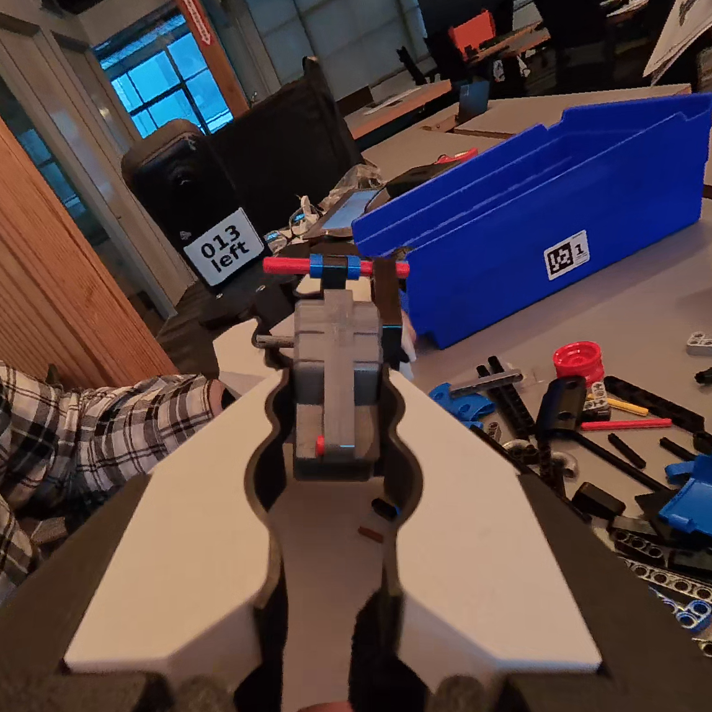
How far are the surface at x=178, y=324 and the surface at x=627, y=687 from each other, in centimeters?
Approximately 442.3 centimeters.

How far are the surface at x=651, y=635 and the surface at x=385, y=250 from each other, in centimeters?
Approximately 59.3 centimeters.

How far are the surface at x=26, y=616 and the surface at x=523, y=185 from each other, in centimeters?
Approximately 66.6 centimeters.

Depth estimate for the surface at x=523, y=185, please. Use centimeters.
Approximately 63.8 centimeters.

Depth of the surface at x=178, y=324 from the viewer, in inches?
Approximately 164.9 inches.

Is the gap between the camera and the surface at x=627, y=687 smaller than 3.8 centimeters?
No.

